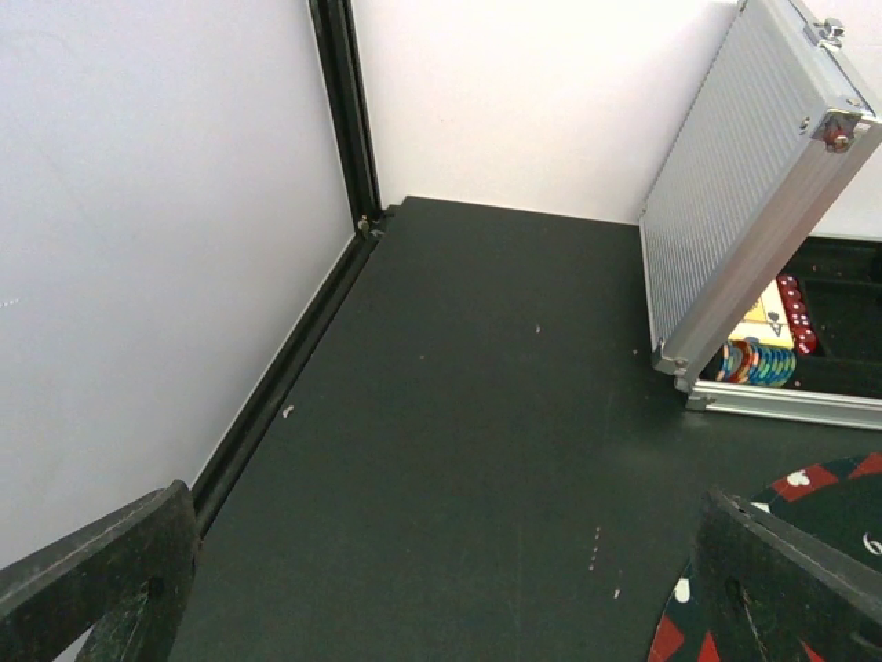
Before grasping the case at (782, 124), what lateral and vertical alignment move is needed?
Right 18 centimetres and up 5 centimetres.
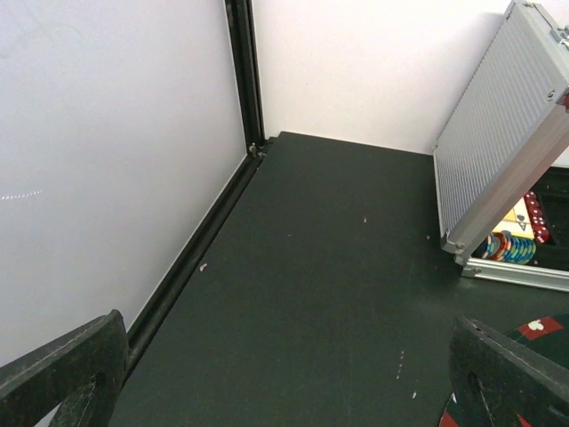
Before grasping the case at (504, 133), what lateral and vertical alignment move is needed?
Right 20 centimetres and up 0 centimetres.
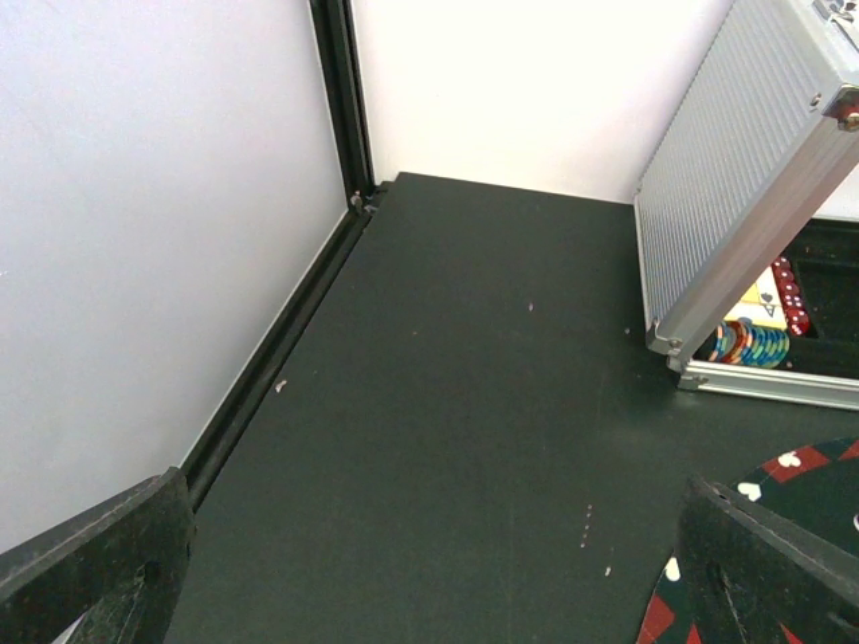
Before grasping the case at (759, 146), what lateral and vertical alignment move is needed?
Right 18 centimetres and up 4 centimetres.
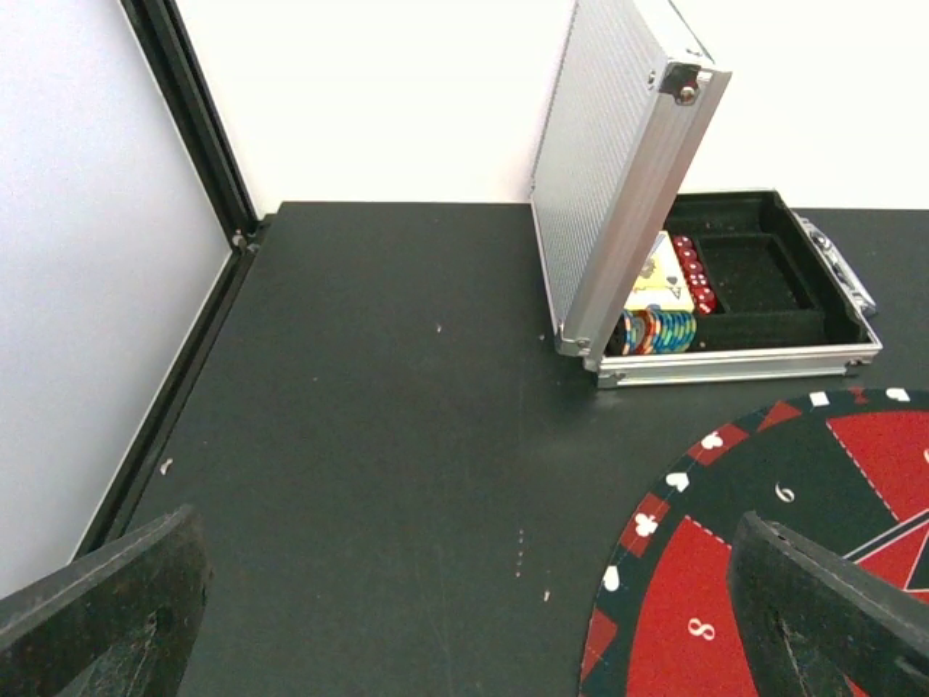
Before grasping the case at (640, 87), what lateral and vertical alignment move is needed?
Right 8 centimetres and up 7 centimetres.
